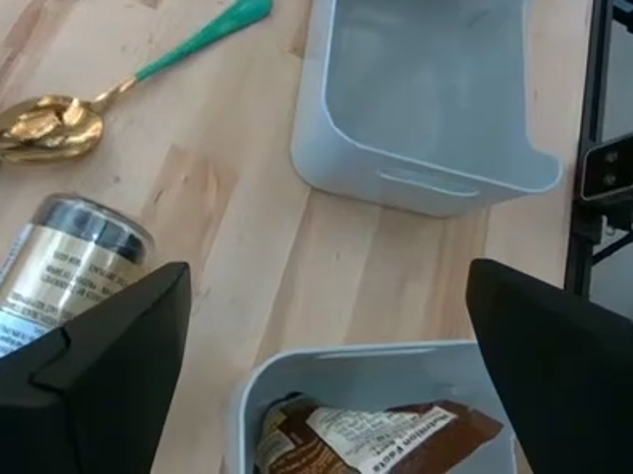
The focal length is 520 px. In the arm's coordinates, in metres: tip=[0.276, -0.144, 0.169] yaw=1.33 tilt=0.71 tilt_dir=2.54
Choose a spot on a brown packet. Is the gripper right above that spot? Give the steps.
Brown packet: at (375, 434)
Spot straight below the gripper: (204, 325)
Gap right in the picture ≈ 0.055 m
Gap up in the picture ≈ -0.045 m
Picture right, in the arm's axes = (cos(yaw), sin(yaw)) = (cos(1.33), sin(1.33)) = (0.238, 0.971)
Picture up, in the arm's axes = (-sin(yaw), cos(yaw)) = (-0.971, 0.238)
Move = gap right × picture right + gap up × picture up = 0.055 × (0.238, 0.971) + (-0.045) × (-0.971, 0.238) = (0.057, 0.043) m
New position = tip + move = (0.276, -0.144) + (0.057, 0.043) = (0.333, -0.101) m
Length of the move = √(0.057² + 0.043²) = 0.071 m
Lined up (within 0.02 m)? 0.071 ≥ 0.02, so no
